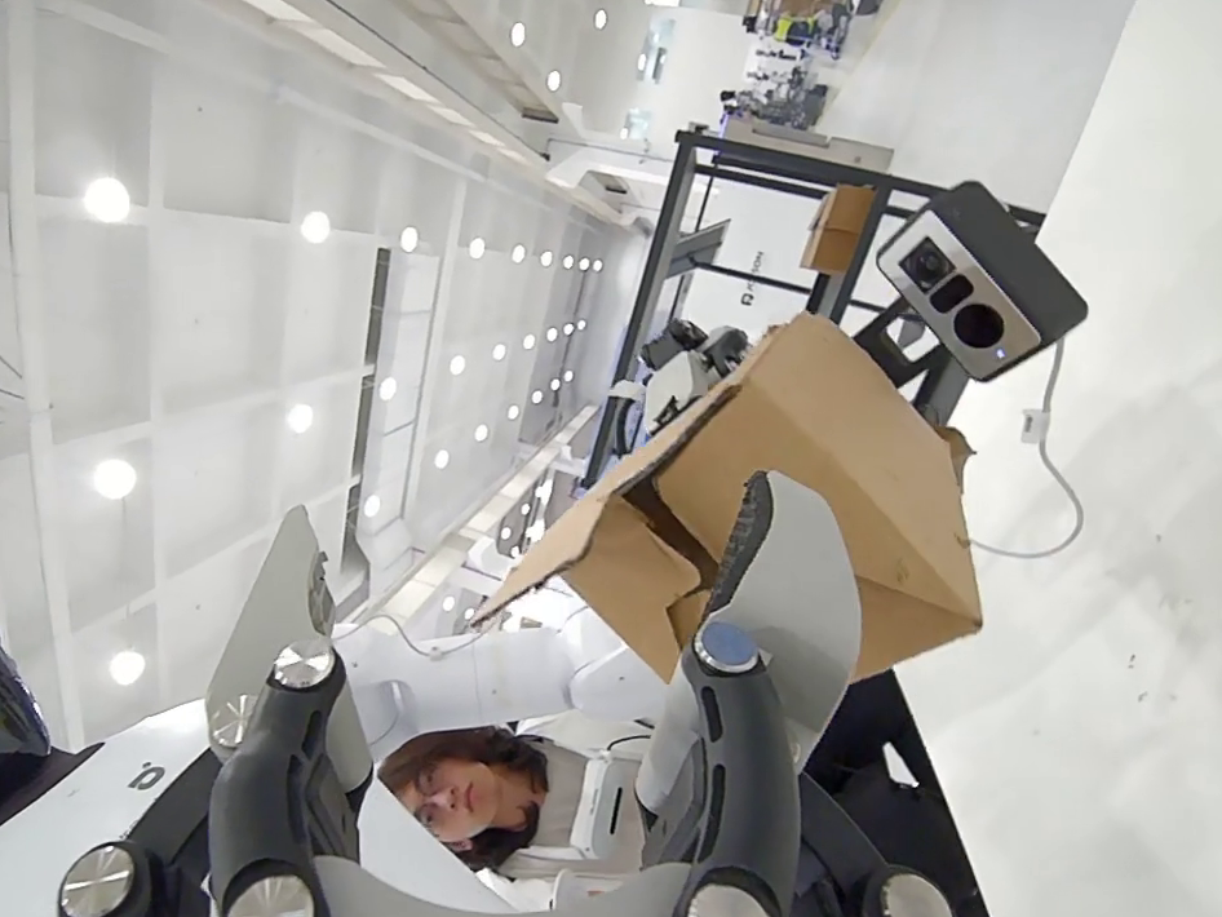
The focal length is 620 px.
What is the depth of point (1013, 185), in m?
1.892
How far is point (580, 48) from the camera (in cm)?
531.1
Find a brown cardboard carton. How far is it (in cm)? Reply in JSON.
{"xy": [836, 233], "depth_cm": 130.5}
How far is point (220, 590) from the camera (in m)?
4.320
